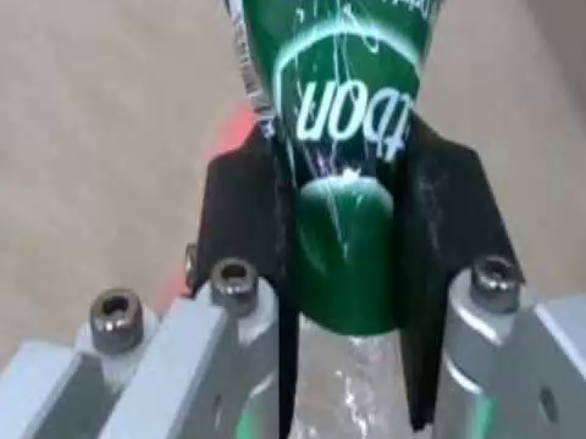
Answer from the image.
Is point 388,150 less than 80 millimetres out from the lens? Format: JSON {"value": false}
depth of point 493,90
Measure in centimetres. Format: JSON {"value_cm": 47.6}
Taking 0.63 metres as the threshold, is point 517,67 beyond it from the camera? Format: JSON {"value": false}
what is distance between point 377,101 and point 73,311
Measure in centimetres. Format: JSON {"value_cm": 39.2}
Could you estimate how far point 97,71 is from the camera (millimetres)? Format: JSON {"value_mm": 534}
